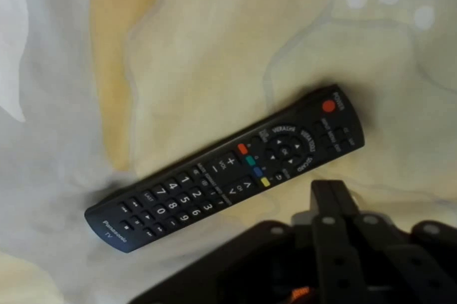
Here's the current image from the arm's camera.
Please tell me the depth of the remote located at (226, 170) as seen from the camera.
25.2 cm

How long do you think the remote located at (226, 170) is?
21.0 cm

